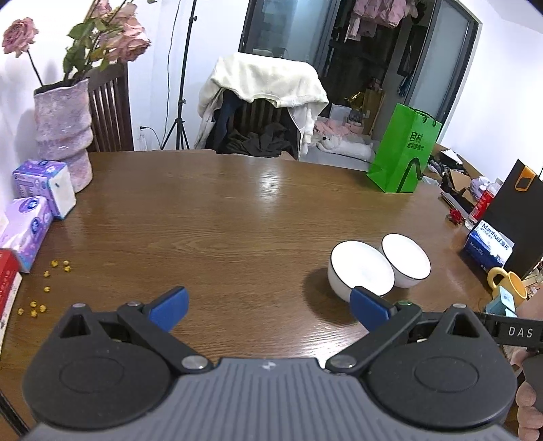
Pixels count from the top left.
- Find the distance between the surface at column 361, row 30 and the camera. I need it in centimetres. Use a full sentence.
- From the lens, the surface at column 361, row 30 is about 238.9 cm away.
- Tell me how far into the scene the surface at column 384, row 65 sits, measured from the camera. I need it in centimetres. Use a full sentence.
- Relative to the camera, the surface at column 384, row 65 sits at a depth of 329.3 cm.
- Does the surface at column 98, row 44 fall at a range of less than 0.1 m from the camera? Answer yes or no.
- No
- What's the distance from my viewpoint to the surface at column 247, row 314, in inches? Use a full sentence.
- Looking through the camera, the surface at column 247, row 314 is about 13.9 in away.
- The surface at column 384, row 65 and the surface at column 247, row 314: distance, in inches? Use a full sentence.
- distance from the surface at column 384, row 65 to the surface at column 247, row 314 is roughly 177.4 in
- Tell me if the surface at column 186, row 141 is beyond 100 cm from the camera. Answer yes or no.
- Yes
